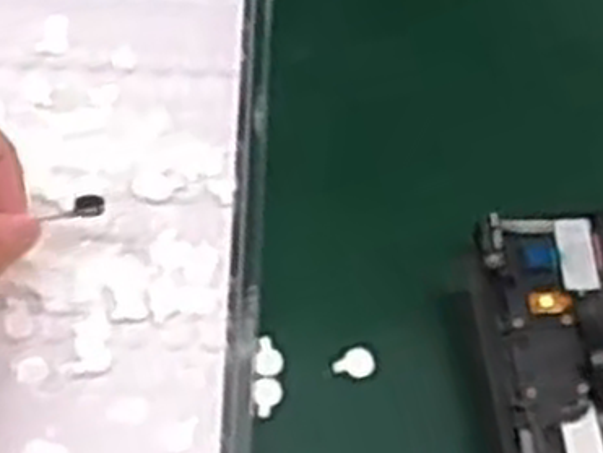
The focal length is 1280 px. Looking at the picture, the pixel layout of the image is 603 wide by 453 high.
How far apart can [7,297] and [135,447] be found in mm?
63

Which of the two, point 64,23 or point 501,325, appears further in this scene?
point 64,23

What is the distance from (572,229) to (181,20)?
15.4 centimetres

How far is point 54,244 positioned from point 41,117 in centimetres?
4.8

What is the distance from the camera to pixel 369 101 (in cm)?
45.8

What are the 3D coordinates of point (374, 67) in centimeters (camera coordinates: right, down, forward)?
(2.7, -5.8, 46.6)

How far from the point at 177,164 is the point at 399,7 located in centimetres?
11.9

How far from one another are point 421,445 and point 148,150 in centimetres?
12.9

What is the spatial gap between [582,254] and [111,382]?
147mm

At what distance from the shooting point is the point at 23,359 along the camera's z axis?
38.5cm

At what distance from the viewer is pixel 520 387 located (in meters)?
0.374

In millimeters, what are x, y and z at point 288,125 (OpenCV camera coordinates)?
(-5, -35, 442)

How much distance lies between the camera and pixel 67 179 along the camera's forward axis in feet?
1.362

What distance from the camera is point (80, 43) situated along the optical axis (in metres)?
0.441

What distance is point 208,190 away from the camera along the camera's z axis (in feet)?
1.365

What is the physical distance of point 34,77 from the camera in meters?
0.433

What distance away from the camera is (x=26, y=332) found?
389mm

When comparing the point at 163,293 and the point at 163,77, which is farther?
the point at 163,77

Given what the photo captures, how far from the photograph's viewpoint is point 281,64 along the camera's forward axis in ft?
1.497

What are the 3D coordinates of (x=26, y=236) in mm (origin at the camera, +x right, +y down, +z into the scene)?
(-78, 3, 363)
